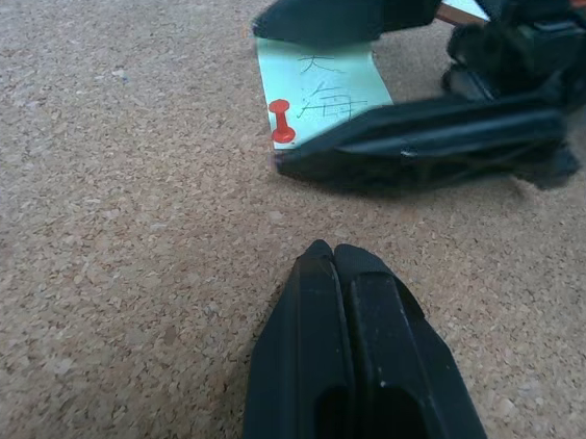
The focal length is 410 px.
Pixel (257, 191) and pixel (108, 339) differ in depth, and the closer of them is pixel (108, 339).
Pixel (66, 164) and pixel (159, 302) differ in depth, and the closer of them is pixel (159, 302).
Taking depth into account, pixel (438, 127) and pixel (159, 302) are 8.1 centimetres apart.
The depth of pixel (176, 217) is 11.0 centimetres.
